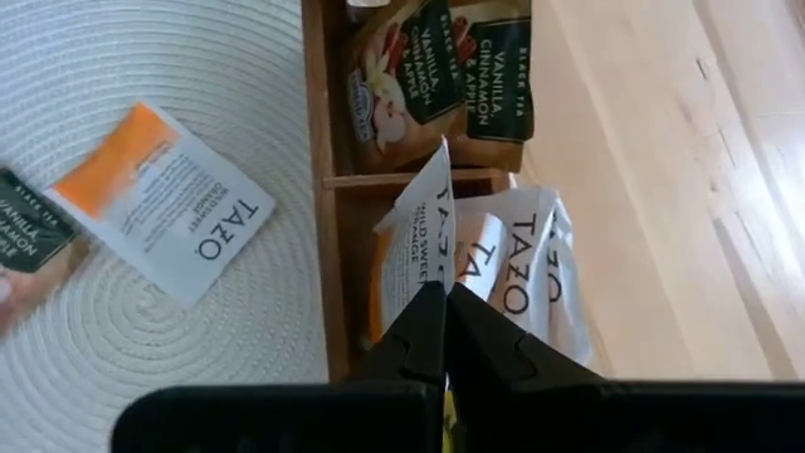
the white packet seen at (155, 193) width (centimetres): 8.0
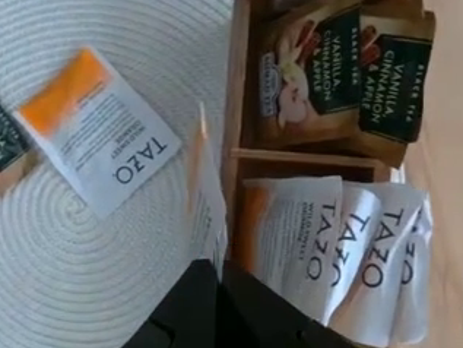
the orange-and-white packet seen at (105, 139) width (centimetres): 8.0
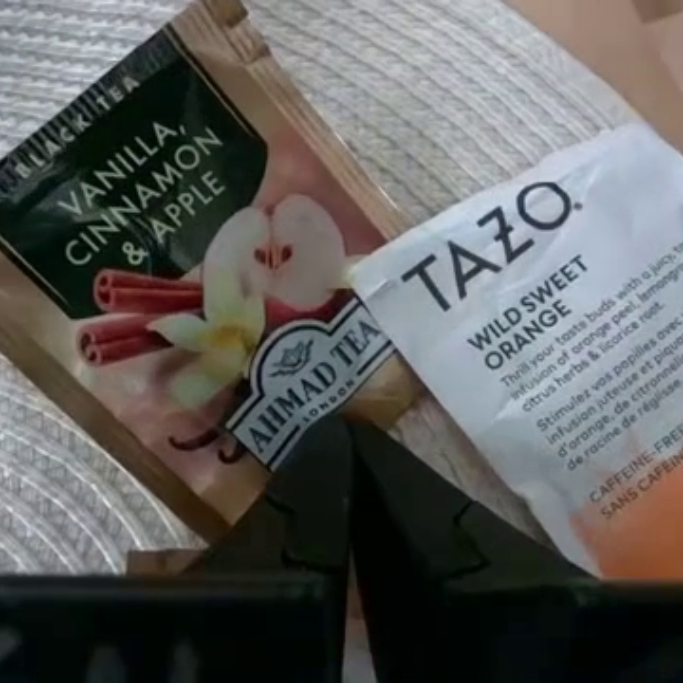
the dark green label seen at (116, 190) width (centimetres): 3.7
